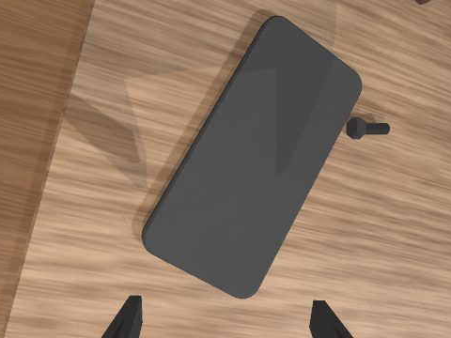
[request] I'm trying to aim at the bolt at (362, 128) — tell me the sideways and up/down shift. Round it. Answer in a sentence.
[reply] The offset is 3 in to the right and 2 in up.
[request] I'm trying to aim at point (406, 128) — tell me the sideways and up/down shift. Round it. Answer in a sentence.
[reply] The offset is 5 in to the right and 2 in up.
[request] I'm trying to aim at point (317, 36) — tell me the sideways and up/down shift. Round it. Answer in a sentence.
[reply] The offset is 2 in to the right and 4 in up.
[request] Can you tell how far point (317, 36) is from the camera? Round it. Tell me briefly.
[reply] Around 9 in.
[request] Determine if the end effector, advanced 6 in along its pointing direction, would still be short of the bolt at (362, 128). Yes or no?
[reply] no
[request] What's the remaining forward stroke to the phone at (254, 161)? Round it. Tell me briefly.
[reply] About 3 in.
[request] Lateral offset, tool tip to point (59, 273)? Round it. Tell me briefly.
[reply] About 3 in to the left.
